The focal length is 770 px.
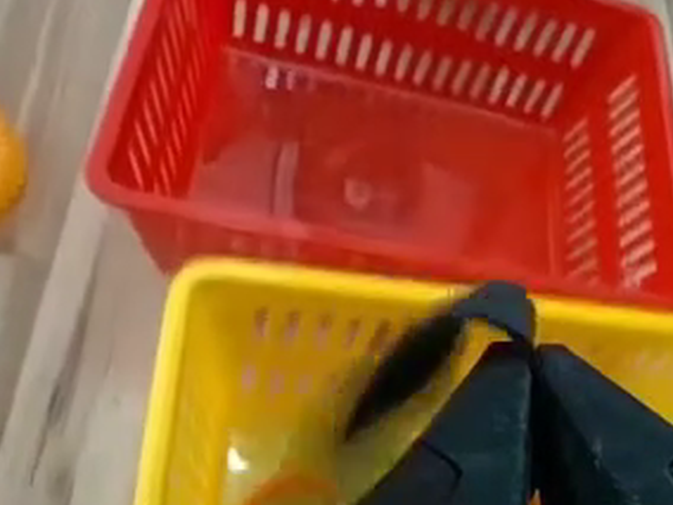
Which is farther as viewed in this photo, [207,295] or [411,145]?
[411,145]

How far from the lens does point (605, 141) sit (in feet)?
0.82

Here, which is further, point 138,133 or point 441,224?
point 441,224

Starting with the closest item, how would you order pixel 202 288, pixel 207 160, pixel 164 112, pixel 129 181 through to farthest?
pixel 202 288
pixel 129 181
pixel 164 112
pixel 207 160

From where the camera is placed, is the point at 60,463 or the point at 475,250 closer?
the point at 60,463

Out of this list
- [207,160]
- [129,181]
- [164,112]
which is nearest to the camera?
[129,181]

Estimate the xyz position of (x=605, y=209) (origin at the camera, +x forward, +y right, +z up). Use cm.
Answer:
(23.7, 8.6, 1.4)

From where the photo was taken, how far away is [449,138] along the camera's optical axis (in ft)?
0.89

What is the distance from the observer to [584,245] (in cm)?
24.3

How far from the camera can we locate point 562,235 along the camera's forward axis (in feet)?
0.84

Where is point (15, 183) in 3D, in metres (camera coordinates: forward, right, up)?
(0.227, -0.087, 0.019)

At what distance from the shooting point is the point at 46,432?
0.662 feet

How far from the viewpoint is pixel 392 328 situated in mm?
183

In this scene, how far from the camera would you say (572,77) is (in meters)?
0.26

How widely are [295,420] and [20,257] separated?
0.284ft

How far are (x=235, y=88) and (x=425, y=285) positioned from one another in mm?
117

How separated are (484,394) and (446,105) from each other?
205mm

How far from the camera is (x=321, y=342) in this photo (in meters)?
0.19

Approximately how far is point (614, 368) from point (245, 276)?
10.2cm

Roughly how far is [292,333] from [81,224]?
3.18 inches

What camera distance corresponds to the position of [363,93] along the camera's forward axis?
27.1cm

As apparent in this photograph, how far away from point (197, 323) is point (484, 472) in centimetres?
11.0

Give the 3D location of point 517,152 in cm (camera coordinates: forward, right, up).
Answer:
(27.4, 6.6, 3.6)
